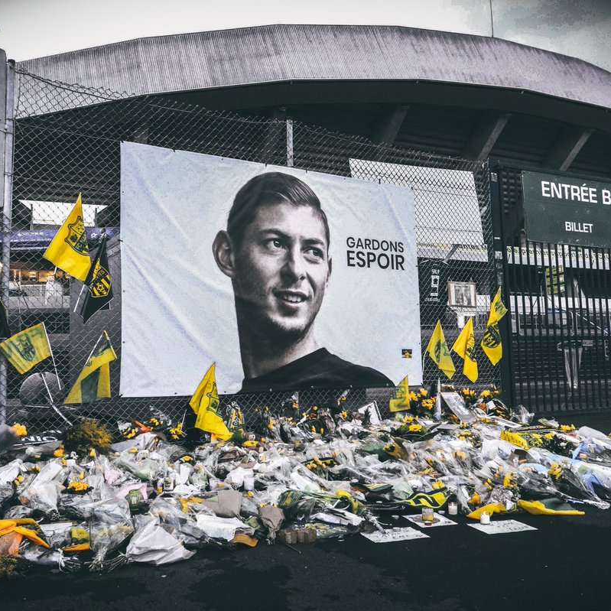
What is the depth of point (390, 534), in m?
3.180
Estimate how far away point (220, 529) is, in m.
3.055
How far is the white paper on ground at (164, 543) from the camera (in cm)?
278.9
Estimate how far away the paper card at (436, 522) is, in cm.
344.9
